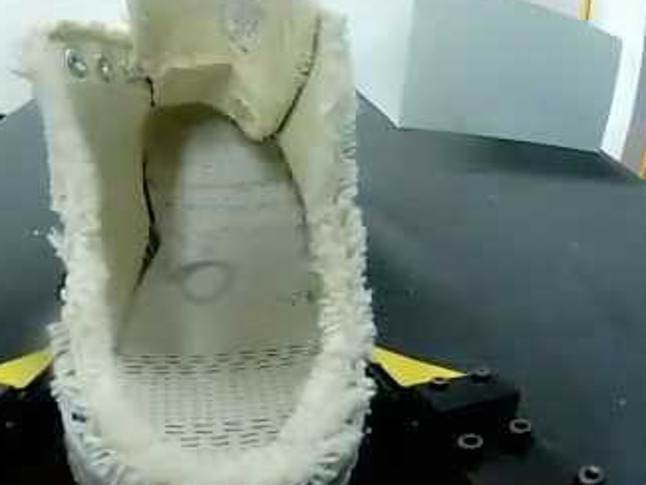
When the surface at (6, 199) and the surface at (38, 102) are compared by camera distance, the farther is the surface at (6, 199).
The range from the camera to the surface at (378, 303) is 6.5 in.
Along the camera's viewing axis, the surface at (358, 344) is 3.1 in out.
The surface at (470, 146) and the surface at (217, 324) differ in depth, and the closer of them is the surface at (217, 324).
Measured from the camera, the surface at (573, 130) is 15.7 in away.
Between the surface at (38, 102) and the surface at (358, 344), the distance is 4.1 in.
